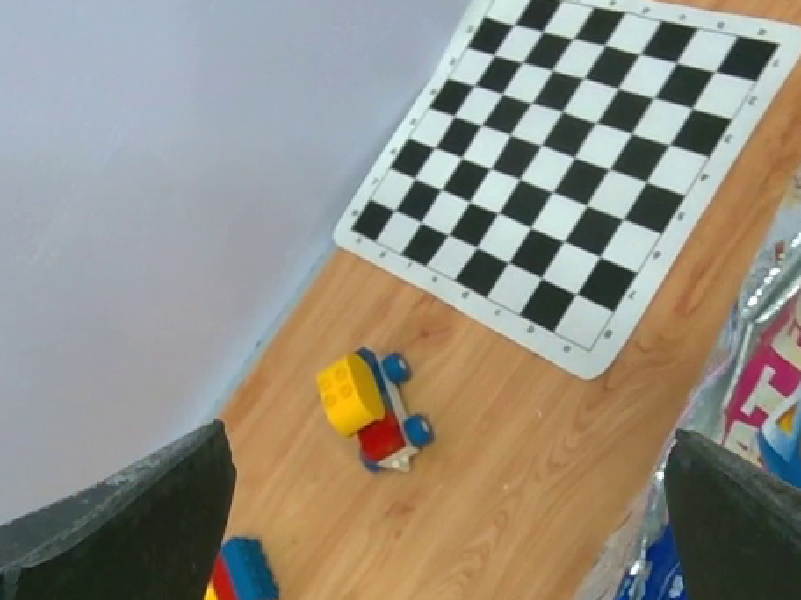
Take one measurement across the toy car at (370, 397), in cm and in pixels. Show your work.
Real size ≈ 10.4 cm
Edge pixels: (354, 352), (396, 469)
Size in the image = √((396 − 354)² + (469 − 352)²) = 124 px
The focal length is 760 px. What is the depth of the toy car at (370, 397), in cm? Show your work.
Depth = focal length × real size ÷ size in the image = 760 × 10.4 ÷ 124 = 63.7 cm
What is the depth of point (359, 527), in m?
0.655
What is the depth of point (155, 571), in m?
0.110
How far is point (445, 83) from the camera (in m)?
0.777
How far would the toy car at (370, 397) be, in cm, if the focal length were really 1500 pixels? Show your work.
Depth = focal length × real size ÷ size in the image = 1500 × 10.4 ÷ 124 = 125.8 cm
